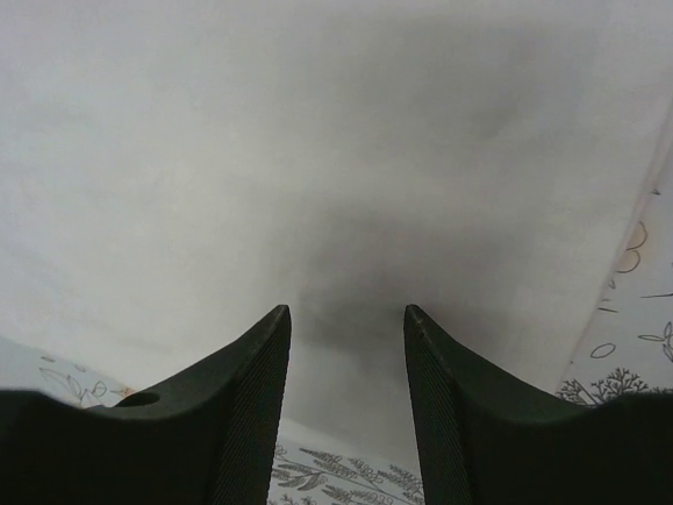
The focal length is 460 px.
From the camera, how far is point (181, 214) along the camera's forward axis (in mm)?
170

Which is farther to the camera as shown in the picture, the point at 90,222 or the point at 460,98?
the point at 90,222

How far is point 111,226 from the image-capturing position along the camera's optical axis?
0.599 ft

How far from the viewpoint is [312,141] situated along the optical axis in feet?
0.474

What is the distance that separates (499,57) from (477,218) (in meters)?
0.045

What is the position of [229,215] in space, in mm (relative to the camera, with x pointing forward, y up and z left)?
(163, 13, 38)

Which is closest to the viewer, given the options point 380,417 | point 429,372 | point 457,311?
point 429,372

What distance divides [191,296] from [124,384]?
0.067 metres

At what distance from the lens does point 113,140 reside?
168 millimetres

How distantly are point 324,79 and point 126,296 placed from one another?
0.403 ft

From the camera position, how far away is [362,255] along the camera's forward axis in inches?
5.99

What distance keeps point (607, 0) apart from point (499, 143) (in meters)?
0.041

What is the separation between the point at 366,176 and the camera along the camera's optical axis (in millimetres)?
143

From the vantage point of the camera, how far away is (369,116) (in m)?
0.137

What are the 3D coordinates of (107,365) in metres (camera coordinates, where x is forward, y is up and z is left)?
(0.212, -0.052, 0.105)

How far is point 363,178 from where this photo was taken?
0.470ft

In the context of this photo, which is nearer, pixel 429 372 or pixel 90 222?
pixel 429 372

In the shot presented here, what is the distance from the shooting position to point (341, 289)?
0.521 feet

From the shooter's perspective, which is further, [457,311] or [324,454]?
[324,454]

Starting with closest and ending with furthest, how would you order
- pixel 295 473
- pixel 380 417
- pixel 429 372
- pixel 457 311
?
pixel 429 372 → pixel 457 311 → pixel 380 417 → pixel 295 473

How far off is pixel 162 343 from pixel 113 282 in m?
0.033

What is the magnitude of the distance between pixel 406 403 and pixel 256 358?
86 mm

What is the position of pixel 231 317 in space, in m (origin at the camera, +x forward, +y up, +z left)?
(0.178, -0.025, 0.040)
